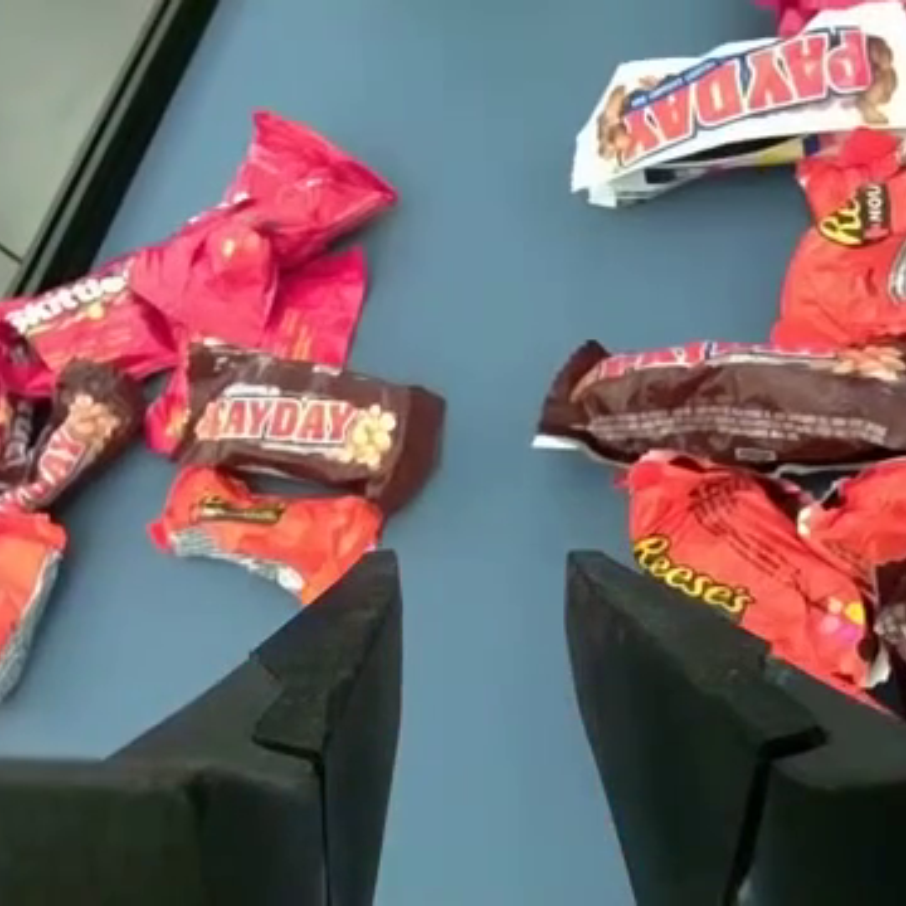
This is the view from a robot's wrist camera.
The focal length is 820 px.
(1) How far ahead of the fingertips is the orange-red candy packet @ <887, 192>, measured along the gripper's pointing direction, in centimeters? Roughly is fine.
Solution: Estimated 11 cm.
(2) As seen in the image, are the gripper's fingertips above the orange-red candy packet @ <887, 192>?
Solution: No.
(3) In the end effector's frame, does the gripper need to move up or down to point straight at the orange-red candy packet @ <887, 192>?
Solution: You'd move up.
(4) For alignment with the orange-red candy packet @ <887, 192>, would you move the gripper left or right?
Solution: Right, judging by the image.
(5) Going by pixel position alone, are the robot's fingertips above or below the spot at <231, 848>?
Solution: The robot's fingertips appear above the spot at <231, 848> in the shot.
